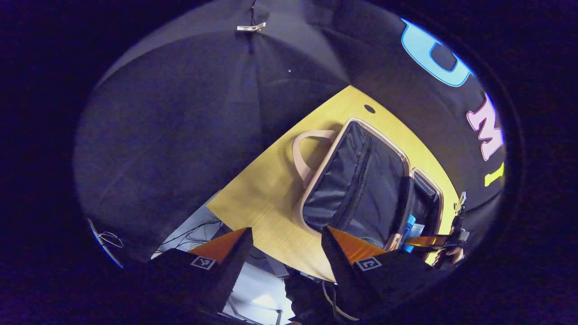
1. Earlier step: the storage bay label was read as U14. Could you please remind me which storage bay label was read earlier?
The storage bay label read earlier was U14.
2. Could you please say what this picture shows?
A wide-angle view past two gripper fingers with orange parts shows an open case with a dark lining on a light wooden table, in front of a dark backdrop with colourful letters.
3. From where this photo was taken, how far away is the point at (x=184, y=178)?
I'd estimate 0.559 metres.
4. The open suitcase near (x=361, y=180) or the point at (x=243, y=237): which one is nearer the camera?
The nearer one is the point at (x=243, y=237).
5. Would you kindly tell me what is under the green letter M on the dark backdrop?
The M is pink, not green; a yellow shape is below it.
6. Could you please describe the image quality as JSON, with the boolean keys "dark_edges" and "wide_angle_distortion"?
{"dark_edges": true, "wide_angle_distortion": true}
